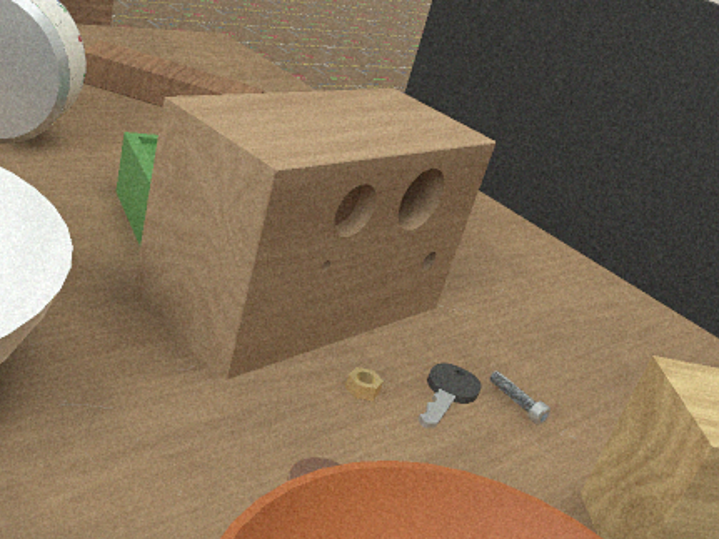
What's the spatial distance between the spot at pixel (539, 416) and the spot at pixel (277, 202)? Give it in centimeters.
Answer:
14.7 centimetres
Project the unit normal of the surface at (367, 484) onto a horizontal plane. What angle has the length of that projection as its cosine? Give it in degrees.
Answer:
34°
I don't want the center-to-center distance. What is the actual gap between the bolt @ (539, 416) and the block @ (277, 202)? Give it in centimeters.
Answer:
5.5 centimetres
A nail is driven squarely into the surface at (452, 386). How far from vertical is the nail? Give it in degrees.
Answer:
1°
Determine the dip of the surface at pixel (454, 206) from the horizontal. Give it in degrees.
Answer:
90°
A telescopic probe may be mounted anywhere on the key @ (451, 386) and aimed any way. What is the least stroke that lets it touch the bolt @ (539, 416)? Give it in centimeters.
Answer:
0.6 centimetres
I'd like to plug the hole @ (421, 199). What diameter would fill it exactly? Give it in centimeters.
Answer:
2.9 centimetres
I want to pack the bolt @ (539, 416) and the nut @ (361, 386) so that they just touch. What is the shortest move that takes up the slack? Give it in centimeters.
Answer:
5.6 centimetres
